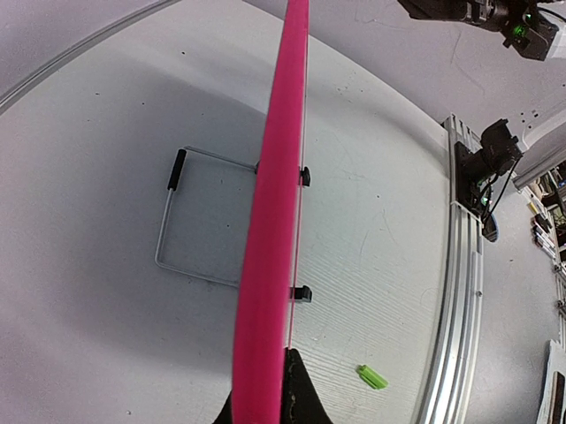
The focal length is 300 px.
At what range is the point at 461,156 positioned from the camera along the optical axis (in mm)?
597

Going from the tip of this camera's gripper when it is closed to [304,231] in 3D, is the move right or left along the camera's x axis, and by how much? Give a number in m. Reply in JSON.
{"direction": "right", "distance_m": 0.036}

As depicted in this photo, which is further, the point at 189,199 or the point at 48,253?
the point at 189,199

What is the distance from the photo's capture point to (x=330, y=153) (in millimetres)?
456

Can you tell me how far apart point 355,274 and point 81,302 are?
31.6 centimetres

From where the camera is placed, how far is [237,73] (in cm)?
47.1

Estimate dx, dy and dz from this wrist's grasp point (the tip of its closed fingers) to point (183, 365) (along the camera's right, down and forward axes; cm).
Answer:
(-8.8, 9.9, 15.7)

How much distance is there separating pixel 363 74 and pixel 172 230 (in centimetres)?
55.9

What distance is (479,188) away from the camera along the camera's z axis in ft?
1.823

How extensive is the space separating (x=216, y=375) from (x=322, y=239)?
0.206m

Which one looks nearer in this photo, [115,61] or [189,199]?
[189,199]

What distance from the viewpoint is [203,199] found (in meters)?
0.341

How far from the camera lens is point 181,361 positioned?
0.823 feet

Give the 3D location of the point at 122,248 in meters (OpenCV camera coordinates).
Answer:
(-0.157, 0.043, 0.280)

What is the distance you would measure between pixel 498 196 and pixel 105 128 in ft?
2.721

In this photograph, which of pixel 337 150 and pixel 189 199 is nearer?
pixel 189 199

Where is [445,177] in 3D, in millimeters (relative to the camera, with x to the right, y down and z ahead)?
(356, -60, 560)

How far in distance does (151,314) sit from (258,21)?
0.623 metres

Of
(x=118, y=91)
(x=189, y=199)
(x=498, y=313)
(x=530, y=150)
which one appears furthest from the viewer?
(x=530, y=150)

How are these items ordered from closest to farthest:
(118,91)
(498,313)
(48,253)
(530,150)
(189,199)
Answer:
(48,253) < (189,199) < (118,91) < (498,313) < (530,150)

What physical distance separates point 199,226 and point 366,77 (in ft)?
1.757

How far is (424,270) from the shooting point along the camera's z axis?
41.7cm

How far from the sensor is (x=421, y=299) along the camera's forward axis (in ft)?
1.277

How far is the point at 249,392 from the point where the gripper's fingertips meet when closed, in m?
0.055

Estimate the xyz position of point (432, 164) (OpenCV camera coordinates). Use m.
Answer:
(0.324, -0.087, 0.561)

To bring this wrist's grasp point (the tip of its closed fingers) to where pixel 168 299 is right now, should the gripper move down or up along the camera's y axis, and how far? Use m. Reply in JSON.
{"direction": "down", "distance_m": 0.040}

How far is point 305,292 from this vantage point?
31.6 centimetres
